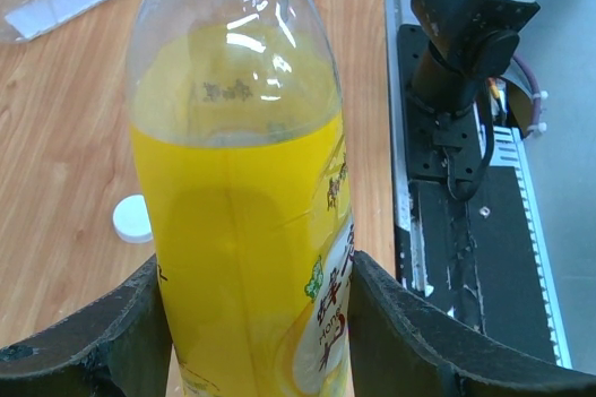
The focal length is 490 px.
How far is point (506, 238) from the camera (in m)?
0.422
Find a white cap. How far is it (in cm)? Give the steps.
Position in the image: (131, 221)
Opposite edges: (125, 197), (136, 243)
Span in pixels = sqrt((136 - 125)^2 + (243 - 197)^2) = 47 px
Physical span ≈ 4.0 cm
Distance from the camera = focal length * physical span / span in pixels = 490 * 4.0 / 47 = 41.7 cm
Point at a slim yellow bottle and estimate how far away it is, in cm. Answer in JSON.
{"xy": [231, 68], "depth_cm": 8.7}
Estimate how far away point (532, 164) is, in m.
0.466
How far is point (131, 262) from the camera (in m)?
0.389
